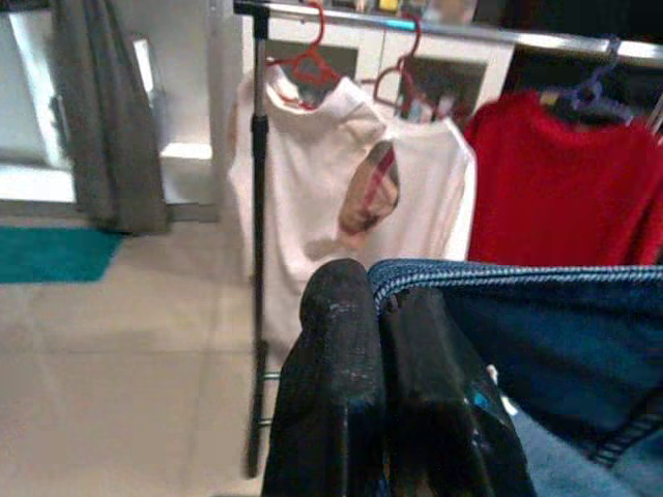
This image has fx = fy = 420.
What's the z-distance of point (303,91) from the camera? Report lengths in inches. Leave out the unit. 27
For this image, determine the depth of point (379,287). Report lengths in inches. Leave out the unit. 4
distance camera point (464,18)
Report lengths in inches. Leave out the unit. 49
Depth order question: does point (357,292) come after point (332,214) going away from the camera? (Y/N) N
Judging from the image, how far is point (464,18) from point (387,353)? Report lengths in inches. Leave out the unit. 56
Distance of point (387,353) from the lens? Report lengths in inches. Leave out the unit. 3
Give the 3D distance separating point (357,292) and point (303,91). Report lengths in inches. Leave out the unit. 26
